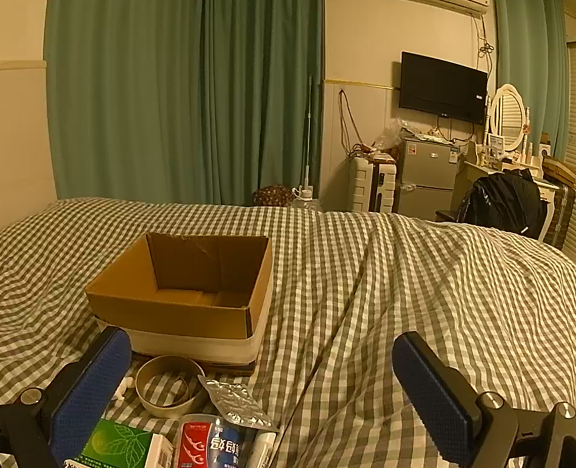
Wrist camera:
Between the surface at x=415, y=56 and the small tube at x=257, y=462, the more distant from the lens is the surface at x=415, y=56.
Weighing the foil blister pack at x=235, y=399 against the green medicine box at x=123, y=464 for camera distance, the nearer is the green medicine box.
Of the surface at x=248, y=95 and the open brown cardboard box at x=187, y=290, the one nearer the lens is the open brown cardboard box at x=187, y=290.
From the lens, the surface at x=225, y=428 is about 228 millimetres away.
The surface at x=178, y=82 has a depth from the camera of 1677 millimetres.
The estimated depth of the surface at x=392, y=293 from the camera is 436 millimetres.
